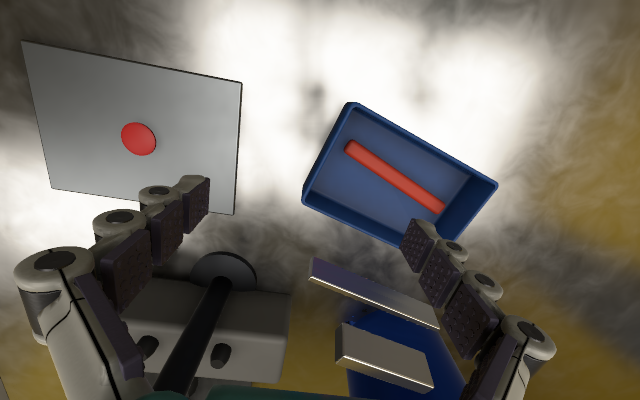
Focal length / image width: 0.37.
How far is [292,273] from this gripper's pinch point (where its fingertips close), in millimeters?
316

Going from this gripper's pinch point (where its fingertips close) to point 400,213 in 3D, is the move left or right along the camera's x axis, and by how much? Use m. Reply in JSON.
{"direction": "right", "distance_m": 0.130}

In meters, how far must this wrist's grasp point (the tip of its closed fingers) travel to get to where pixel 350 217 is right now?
0.217

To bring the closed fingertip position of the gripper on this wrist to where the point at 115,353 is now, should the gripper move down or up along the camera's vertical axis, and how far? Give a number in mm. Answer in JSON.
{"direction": "down", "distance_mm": 22}

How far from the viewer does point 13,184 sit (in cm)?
37.0

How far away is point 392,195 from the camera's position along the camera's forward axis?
38.5cm

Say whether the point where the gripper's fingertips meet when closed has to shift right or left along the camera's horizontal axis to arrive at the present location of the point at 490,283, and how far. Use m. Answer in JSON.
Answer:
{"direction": "right", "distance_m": 0.075}

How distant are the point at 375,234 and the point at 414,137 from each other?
135 mm

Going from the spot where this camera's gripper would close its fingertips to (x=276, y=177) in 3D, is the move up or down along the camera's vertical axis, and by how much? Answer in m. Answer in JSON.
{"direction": "up", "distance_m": 0.042}

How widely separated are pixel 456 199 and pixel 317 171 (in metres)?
0.223

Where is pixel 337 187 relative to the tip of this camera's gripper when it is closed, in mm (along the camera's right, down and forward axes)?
(31, -27, 229)

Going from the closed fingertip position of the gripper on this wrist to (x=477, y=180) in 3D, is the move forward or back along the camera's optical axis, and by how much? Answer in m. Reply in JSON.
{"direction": "forward", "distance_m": 0.211}

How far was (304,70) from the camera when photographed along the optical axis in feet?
1.066

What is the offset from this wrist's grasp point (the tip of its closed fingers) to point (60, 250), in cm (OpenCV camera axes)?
(-6.7, 0.5, -7.9)

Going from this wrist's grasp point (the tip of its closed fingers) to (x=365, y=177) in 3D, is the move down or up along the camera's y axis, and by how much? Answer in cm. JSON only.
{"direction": "up", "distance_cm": 4.2}

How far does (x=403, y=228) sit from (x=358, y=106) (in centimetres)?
21.3

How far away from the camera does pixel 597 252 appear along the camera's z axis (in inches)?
17.29

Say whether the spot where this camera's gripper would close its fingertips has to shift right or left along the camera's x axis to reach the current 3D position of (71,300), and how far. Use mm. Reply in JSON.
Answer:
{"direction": "left", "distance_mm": 54}

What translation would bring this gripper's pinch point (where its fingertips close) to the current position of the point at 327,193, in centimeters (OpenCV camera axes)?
(1.6, -1.9, 23.2)

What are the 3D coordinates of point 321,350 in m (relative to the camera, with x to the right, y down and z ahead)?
(0.003, 0.301, 0.509)
